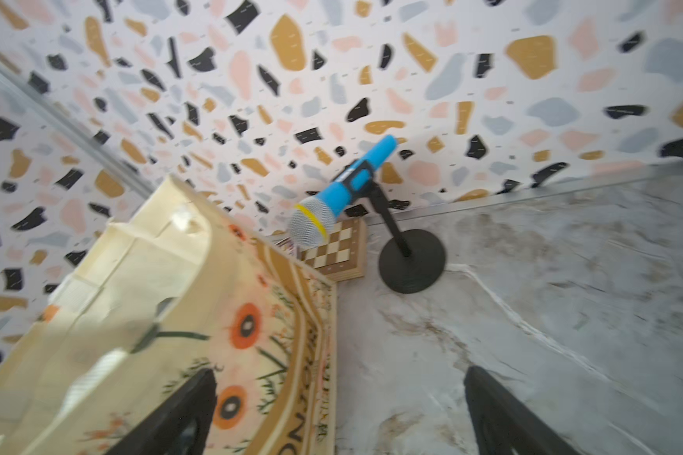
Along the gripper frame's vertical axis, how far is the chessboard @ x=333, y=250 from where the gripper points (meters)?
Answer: down 0.171 meters
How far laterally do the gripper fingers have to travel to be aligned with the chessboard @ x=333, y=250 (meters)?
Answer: left 0.019 meters
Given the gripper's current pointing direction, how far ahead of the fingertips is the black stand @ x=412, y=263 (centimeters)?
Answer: 29.9 centimeters
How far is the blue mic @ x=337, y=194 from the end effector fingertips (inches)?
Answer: 8.9 inches
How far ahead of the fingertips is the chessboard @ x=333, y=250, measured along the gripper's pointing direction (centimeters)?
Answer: 38.2 centimeters
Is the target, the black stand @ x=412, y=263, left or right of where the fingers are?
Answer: right
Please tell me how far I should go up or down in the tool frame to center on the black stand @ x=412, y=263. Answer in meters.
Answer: down 0.144 meters
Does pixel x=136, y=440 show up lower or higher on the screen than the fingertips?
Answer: lower
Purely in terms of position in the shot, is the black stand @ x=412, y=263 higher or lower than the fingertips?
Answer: higher
